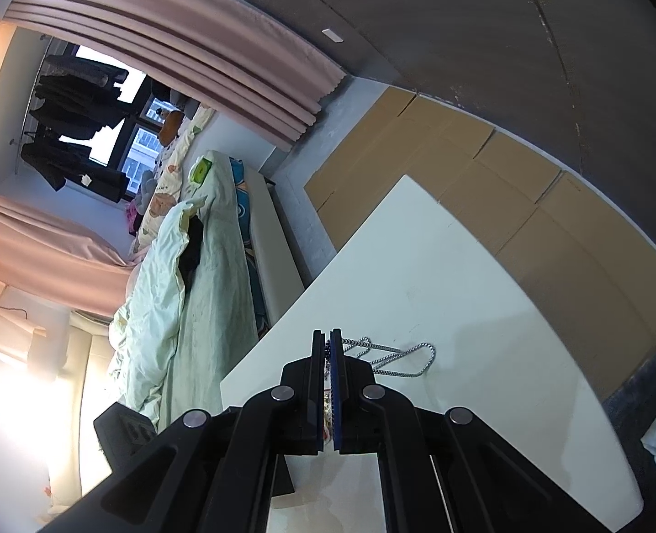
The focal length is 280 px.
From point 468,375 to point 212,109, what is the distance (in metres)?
1.723

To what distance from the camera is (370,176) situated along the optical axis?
3.431 feet

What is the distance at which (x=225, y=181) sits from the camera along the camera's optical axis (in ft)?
3.850

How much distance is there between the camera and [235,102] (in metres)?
1.277

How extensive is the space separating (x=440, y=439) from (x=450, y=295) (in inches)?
6.11

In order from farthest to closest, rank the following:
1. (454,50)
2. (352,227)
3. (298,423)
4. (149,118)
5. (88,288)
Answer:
1. (149,118)
2. (88,288)
3. (352,227)
4. (454,50)
5. (298,423)

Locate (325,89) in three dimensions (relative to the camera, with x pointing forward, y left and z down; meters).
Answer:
(1.416, 0.011, -1.041)

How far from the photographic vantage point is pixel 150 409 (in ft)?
2.563

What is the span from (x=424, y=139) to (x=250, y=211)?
29.04 inches

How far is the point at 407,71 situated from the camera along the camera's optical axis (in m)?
0.822

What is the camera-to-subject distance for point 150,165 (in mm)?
2243

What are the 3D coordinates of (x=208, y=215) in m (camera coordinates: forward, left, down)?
(0.927, 0.427, -0.181)

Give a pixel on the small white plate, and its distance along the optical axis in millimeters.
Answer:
(332, 35), 921 millimeters

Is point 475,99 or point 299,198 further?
point 299,198

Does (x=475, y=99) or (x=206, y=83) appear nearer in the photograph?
(x=475, y=99)

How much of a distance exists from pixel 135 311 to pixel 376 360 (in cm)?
136.9

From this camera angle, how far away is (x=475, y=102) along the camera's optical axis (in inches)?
25.92

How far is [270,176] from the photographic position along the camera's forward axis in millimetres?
1783
